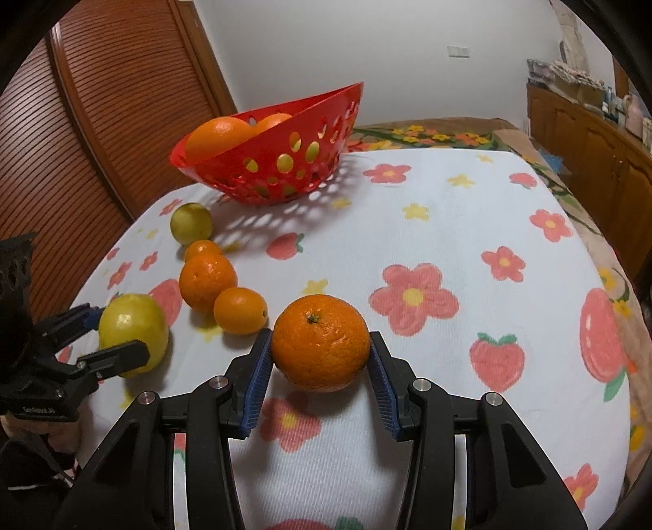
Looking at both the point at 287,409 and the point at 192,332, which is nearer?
the point at 287,409

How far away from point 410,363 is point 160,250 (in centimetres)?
31.8

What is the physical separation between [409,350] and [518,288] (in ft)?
0.287

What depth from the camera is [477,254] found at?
15.6 cm

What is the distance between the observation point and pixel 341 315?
0.338 ft

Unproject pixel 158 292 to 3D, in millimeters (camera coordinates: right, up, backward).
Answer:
(-168, -24, -224)

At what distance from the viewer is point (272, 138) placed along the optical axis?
0.174 meters

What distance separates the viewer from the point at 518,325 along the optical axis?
111mm

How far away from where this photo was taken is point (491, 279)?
13.8cm

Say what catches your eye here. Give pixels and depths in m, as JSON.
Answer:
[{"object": "stemmed orange", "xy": [320, 342], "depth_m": 0.095}]

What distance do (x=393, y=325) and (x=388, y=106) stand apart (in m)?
2.073

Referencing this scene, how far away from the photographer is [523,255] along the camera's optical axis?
0.141 metres

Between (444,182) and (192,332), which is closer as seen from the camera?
(192,332)

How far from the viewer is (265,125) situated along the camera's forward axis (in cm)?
28.2

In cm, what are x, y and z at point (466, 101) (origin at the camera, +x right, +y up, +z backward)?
(116.3, 133.0, -139.3)

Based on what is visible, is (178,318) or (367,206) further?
(367,206)

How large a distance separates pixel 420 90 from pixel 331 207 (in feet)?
6.422

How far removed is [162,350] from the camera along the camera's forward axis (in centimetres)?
15.2
